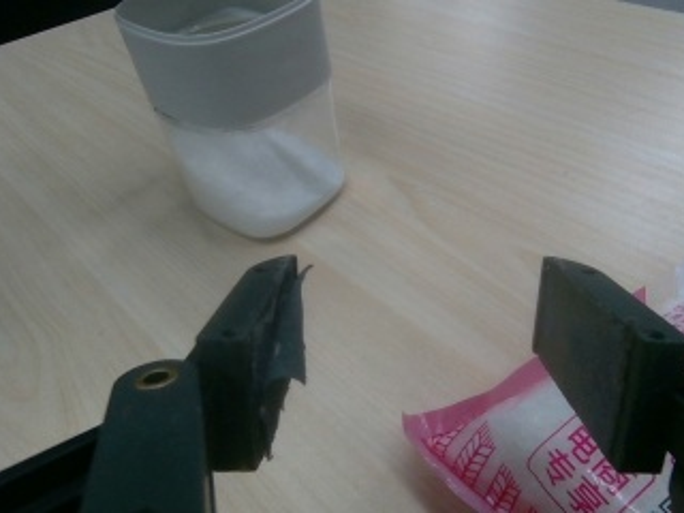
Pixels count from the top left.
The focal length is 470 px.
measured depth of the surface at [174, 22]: 21.6 centimeters
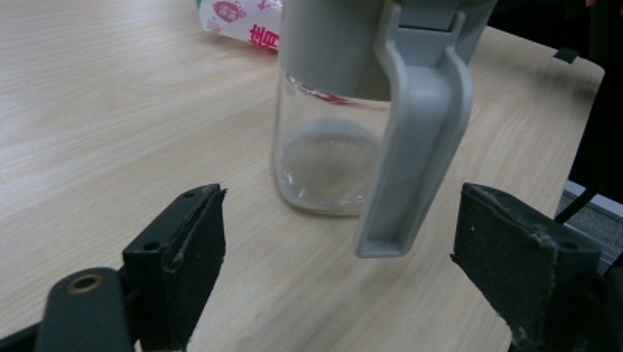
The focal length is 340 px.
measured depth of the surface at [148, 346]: 6.7 centimeters
